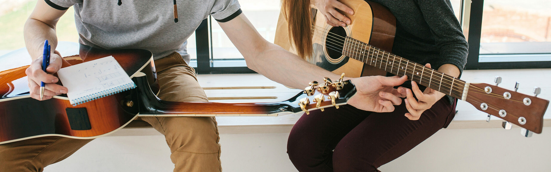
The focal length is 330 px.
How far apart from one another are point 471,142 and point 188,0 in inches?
50.2

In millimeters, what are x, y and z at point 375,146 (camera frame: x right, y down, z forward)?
(306, 186, 995)

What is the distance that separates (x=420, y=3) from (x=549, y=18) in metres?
1.43

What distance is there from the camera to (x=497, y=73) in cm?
186

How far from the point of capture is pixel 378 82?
0.93 m

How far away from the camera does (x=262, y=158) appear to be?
1.41m

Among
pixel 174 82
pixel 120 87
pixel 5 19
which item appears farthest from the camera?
pixel 5 19

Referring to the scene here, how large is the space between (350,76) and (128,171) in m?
1.04

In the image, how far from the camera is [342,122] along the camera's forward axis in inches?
45.1

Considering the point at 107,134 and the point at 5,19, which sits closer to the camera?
the point at 107,134

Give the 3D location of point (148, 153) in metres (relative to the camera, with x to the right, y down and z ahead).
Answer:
(-0.54, 0.29, 1.39)

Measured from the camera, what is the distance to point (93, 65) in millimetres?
973

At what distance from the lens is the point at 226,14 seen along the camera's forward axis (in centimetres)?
124

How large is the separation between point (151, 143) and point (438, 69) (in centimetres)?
113

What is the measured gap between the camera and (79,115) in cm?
88

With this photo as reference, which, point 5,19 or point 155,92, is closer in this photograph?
point 155,92

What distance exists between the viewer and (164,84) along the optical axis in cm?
122

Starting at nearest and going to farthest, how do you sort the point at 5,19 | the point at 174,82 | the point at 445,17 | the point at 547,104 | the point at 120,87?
the point at 547,104
the point at 120,87
the point at 445,17
the point at 174,82
the point at 5,19

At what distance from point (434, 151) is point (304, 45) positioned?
71 cm

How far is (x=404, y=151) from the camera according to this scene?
105cm

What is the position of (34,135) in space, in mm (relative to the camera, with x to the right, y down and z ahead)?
(-701, 145, 948)

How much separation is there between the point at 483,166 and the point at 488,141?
0.12 meters

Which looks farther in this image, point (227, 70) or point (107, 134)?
point (227, 70)
